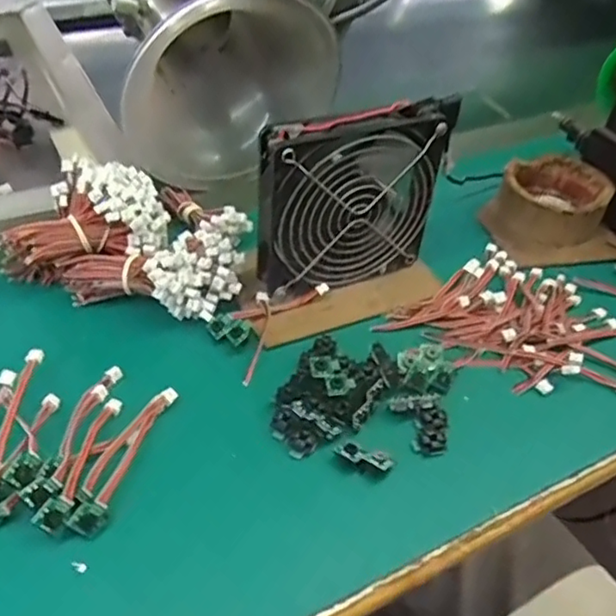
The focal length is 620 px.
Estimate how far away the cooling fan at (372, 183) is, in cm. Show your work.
Edges: (259, 144), (448, 144)
Physical size ≈ 12.6 cm
Apparent size = 448 - 259 = 189 px
Distance = focal length * physical size / apparent size = 620 * 12.6 / 189 = 41.3 cm
